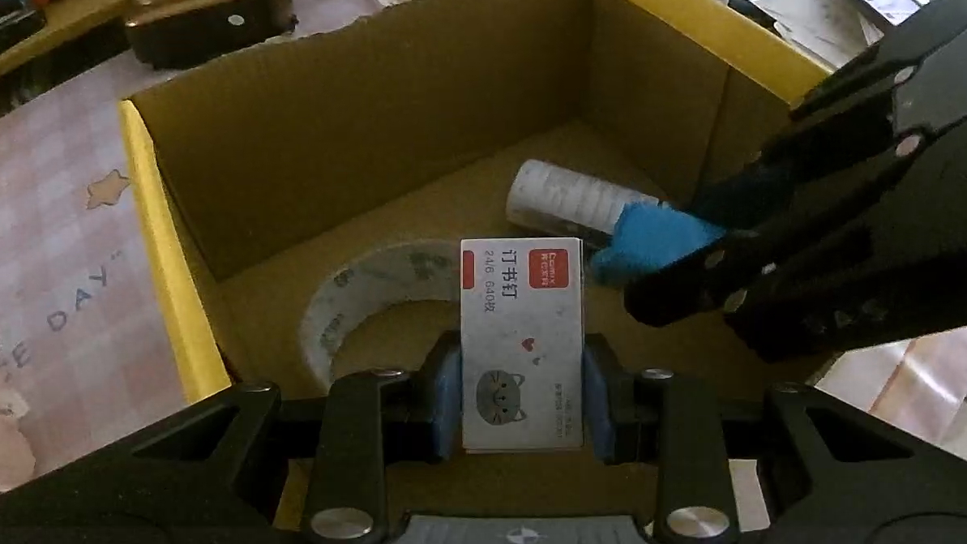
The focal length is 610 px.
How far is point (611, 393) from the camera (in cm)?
10.5
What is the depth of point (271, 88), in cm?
23.0
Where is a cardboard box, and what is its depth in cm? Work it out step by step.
Pixel: (521, 288)
Endpoints: (520, 238), (524, 449)
Size in the image = sqrt((524 - 520)^2 + (449 - 238)^2) = 211 px
Real size: about 5.2 cm
Depth = focal length * real size / size in the image = 610 * 5.2 / 211 = 15.0 cm
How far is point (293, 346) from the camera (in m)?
0.257
